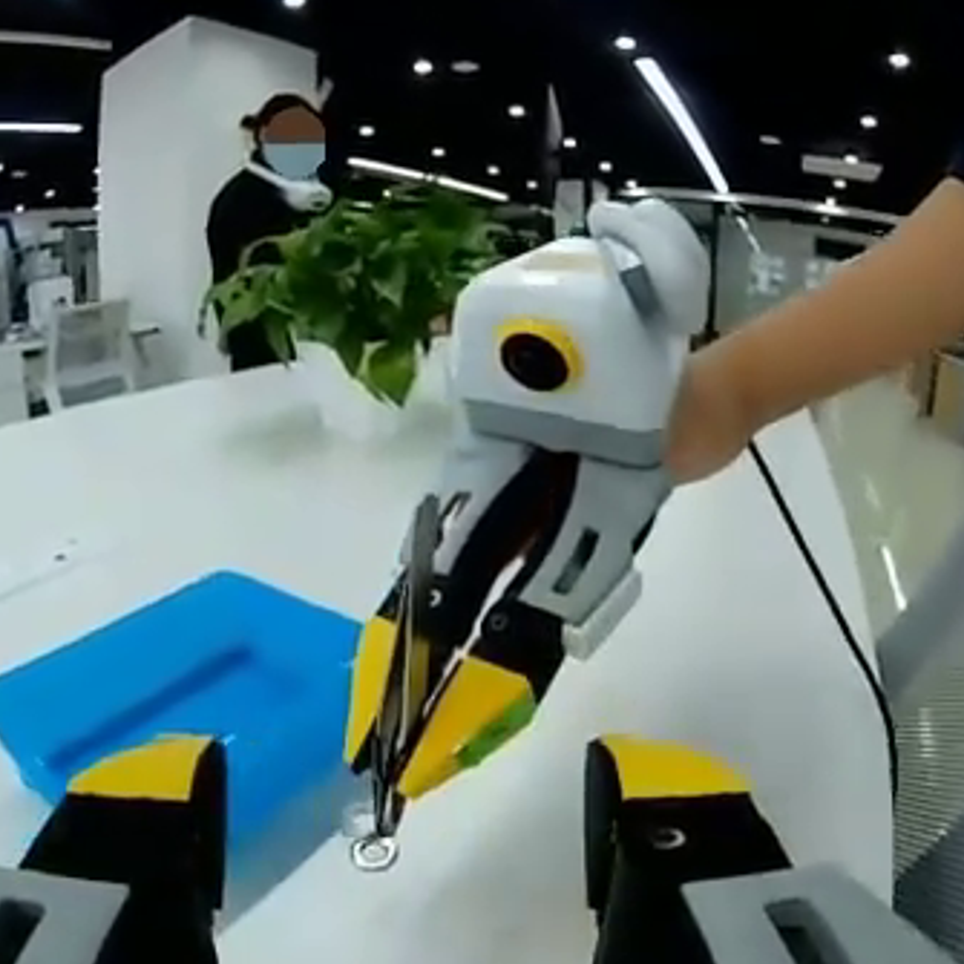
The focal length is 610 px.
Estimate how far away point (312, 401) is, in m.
1.026
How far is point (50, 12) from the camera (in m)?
2.365
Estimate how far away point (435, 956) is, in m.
0.162
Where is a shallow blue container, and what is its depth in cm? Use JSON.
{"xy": [231, 657], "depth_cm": 33.2}
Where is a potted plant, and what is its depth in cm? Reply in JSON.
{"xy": [352, 294], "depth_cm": 68.7}
